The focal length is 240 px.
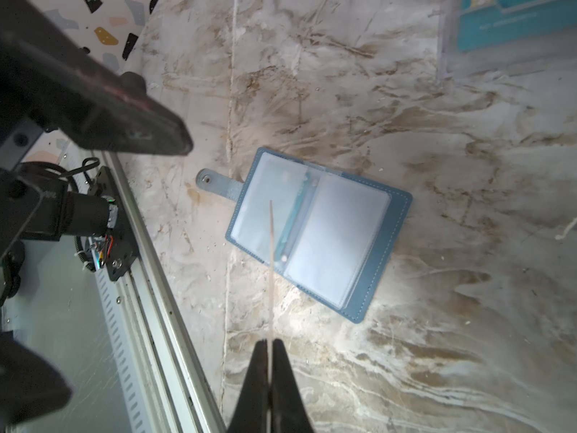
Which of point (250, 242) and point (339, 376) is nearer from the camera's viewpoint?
point (339, 376)

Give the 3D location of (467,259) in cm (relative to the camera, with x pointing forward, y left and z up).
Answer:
(17.3, -11.9, -2.7)

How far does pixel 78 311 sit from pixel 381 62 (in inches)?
21.93

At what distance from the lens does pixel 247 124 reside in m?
0.28

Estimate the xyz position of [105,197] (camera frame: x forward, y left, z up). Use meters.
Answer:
(0.379, 0.305, 0.029)

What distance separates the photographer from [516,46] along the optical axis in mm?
172

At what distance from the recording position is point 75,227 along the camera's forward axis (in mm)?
326

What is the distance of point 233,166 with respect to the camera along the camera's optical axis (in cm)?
28.1

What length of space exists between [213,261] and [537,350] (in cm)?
26.1

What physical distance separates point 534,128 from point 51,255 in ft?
2.46

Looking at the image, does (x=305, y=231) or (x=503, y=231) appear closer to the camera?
(x=503, y=231)

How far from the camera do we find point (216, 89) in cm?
31.4

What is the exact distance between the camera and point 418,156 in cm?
19.5

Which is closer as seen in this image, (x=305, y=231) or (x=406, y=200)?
(x=406, y=200)

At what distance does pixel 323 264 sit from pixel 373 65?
17.1 cm

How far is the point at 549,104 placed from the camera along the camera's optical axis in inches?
6.56

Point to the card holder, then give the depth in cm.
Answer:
(318,232), 21.1 cm

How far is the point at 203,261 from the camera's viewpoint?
0.28 metres
